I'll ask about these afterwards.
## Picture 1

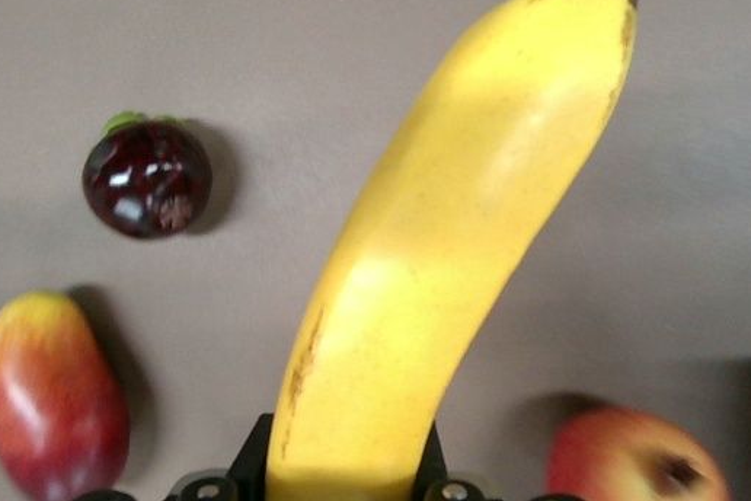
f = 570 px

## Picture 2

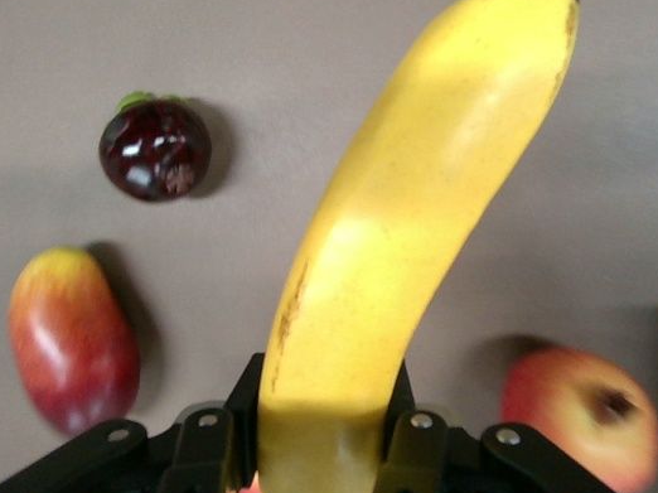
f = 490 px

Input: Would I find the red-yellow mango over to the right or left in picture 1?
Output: left
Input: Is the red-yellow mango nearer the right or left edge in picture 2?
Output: left
